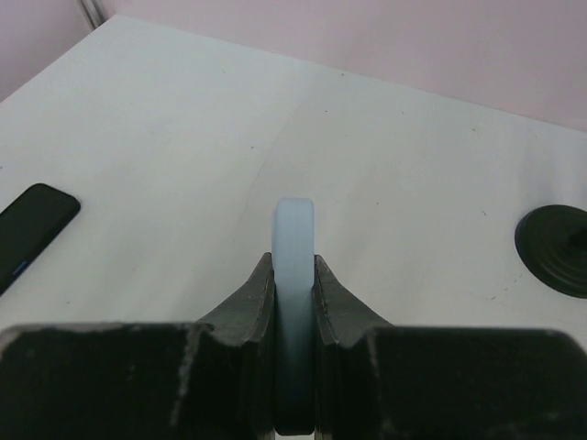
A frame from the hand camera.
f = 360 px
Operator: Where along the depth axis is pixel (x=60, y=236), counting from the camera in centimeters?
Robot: I'd say 41.8 cm.
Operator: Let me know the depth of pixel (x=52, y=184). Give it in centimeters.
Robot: It's roughly 45.7 cm from the lens.
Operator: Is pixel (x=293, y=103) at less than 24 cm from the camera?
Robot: no
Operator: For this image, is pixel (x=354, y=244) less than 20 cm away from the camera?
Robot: no
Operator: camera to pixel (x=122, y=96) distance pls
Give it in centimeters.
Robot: Roughly 54.9 cm from the viewpoint.
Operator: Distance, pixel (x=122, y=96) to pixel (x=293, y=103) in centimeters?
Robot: Approximately 26.4 cm.
